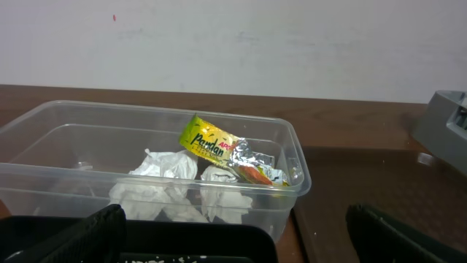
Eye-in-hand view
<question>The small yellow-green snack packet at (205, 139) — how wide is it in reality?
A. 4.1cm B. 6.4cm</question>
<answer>B</answer>
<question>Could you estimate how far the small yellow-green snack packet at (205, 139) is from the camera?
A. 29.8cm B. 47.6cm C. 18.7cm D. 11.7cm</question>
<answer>A</answer>
